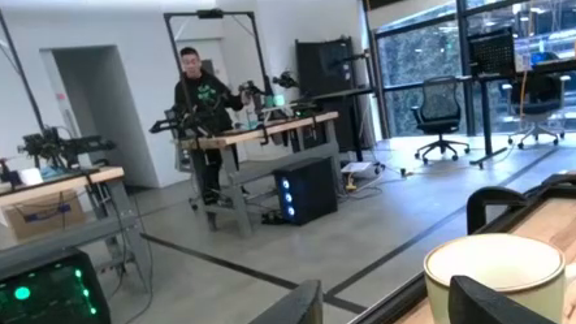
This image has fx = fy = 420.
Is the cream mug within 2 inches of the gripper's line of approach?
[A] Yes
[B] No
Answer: [B]
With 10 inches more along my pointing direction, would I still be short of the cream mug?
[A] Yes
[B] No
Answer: [B]
